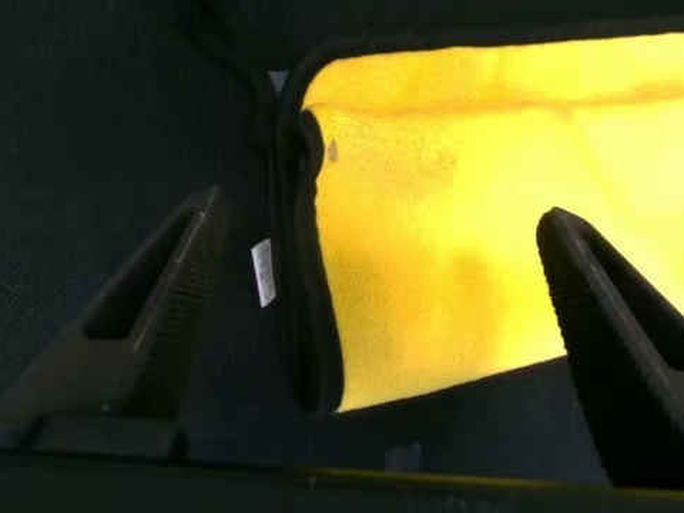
How far away from the viewer does the yellow towel located at (x=496, y=244) sit in cm?
19.4 cm
how much further is pixel (x=547, y=415) than pixel (x=134, y=84) from the cam
Report lengths in cm.
6.9 cm
What is the distance between the camera and pixel (x=505, y=419) in cm?
22.8 cm
Estimate the distance between the camera and pixel (x=13, y=136). Report lengths in cm.
15.4 cm
Pixel (x=13, y=136) from the yellow towel located at (x=496, y=244), distance in cm?
18.6 cm
